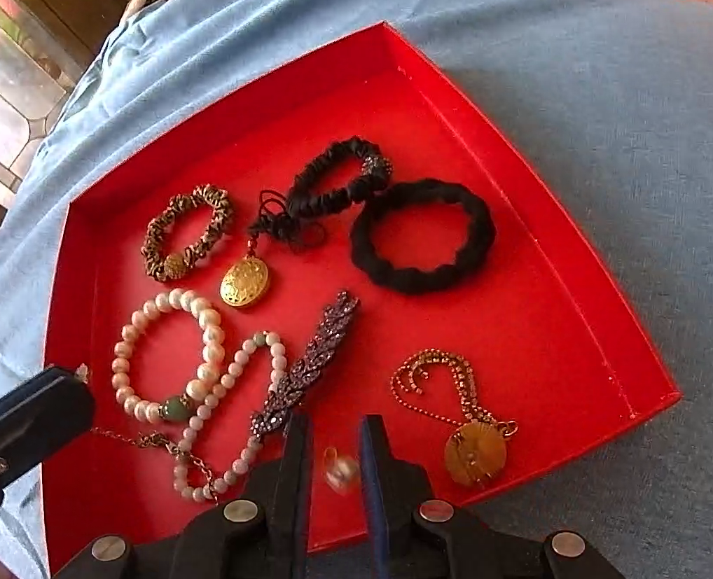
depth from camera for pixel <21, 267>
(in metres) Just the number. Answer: 0.29
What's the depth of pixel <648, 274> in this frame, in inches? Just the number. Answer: 5
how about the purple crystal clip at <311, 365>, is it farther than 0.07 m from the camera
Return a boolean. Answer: true
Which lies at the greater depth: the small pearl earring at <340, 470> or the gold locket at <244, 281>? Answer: gold locket
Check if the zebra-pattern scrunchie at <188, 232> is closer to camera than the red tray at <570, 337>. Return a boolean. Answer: false
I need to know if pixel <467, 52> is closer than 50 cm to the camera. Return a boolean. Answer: true
